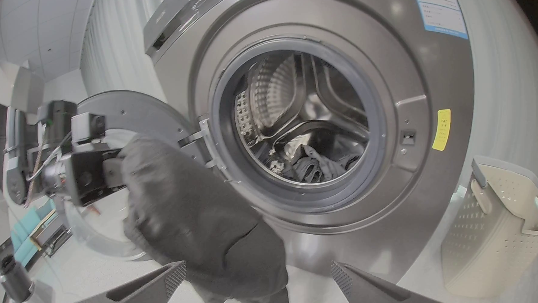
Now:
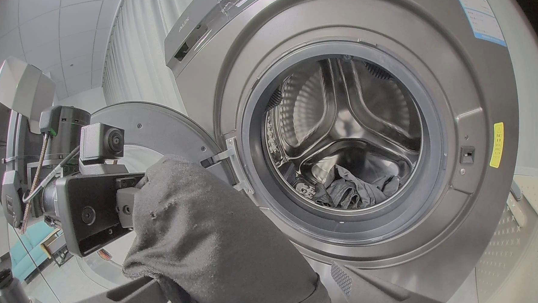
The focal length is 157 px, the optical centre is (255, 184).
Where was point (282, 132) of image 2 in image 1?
[257, 113]
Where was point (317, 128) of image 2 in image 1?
[287, 110]
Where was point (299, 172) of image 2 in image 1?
[273, 150]
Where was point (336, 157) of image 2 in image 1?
[307, 136]
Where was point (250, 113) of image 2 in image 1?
[219, 99]
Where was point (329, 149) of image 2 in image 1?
[299, 129]
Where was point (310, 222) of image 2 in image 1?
[274, 193]
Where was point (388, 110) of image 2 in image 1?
[355, 94]
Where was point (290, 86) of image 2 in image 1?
[265, 69]
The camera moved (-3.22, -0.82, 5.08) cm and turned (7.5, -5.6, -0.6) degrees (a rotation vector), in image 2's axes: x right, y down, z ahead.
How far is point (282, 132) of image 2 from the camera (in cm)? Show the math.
In image 1: (257, 113)
Lens distortion: small
With the camera's turn undone = (257, 113) rotated by (-7.5, 5.6, 0.6) degrees = (273, 136)
Parallax in x = 273 - 282 = -9 px, too small to triangulate
Depth: about 55.8 cm
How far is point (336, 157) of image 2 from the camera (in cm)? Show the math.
In image 1: (307, 136)
Lens distortion: too large to triangulate
Depth: about 50.1 cm
